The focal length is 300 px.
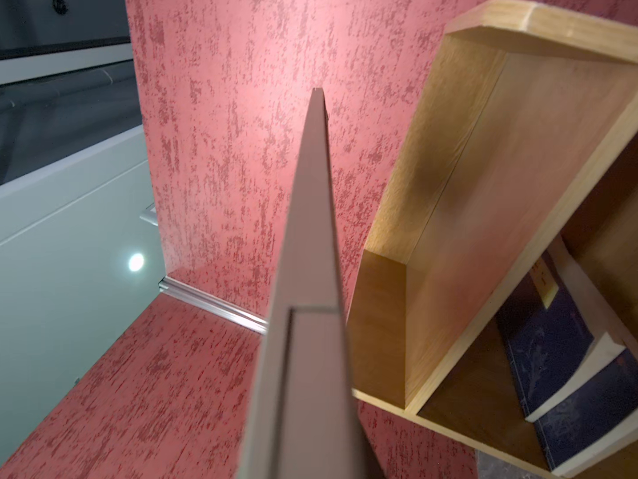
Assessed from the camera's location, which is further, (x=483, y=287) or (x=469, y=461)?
(x=469, y=461)

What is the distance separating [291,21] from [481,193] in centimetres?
37.8

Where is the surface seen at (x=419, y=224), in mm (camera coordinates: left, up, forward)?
(-160, 22, 486)

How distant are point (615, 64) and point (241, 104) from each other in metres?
0.520

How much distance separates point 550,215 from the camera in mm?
191

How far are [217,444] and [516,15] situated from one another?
831mm

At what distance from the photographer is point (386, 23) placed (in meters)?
0.444

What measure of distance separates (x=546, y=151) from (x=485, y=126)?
0.519 feet

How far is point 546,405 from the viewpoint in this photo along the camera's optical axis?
318mm

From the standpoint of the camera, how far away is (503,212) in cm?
25.0

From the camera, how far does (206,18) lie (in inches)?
19.62

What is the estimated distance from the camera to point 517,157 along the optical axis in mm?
257

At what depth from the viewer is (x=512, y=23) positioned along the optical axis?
157 millimetres

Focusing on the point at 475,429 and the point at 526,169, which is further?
the point at 475,429

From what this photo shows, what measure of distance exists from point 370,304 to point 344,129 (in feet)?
0.958

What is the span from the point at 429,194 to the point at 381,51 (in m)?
0.215

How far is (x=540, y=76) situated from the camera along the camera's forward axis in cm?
26.0

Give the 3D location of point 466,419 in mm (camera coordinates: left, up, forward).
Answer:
(-157, -180, 323)

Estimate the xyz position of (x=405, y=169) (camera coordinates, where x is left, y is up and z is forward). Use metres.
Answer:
(-0.125, 0.095, 0.447)

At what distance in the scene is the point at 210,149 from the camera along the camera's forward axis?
2.091ft

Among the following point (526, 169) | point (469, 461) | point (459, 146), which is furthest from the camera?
point (469, 461)

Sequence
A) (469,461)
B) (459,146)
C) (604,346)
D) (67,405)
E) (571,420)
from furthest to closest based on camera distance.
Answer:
(469,461)
(67,405)
(459,146)
(571,420)
(604,346)

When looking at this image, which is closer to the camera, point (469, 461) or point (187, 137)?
point (187, 137)
